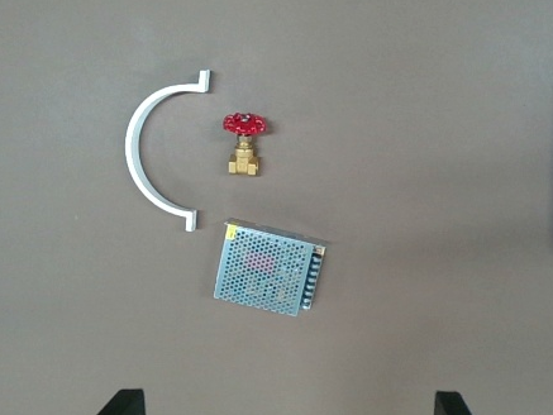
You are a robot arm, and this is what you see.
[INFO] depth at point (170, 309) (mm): 675
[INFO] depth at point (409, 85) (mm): 599
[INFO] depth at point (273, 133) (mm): 625
